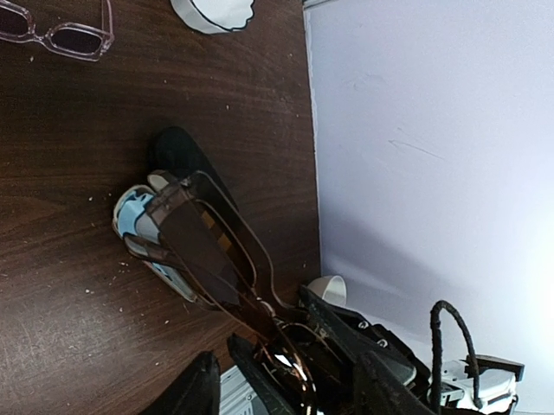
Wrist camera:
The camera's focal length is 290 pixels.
What's the range from the camera to the spot at pixel column 406, row 328?
Options: 121 centimetres | 243 centimetres | 60 centimetres
60 centimetres

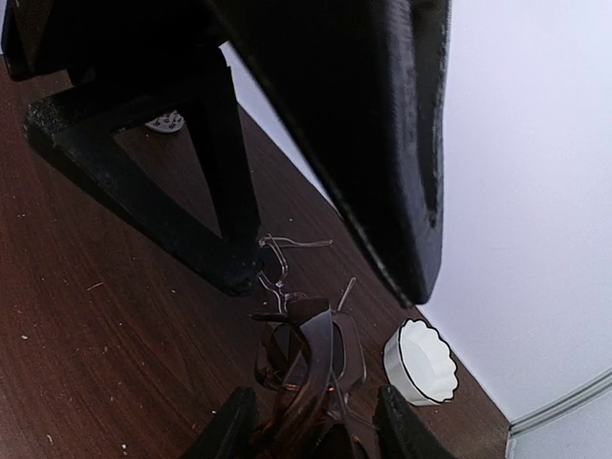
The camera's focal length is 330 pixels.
What's the range from the camera to the spot at pixel column 141, row 432?
Options: 41 centimetres | 20 centimetres
20 centimetres

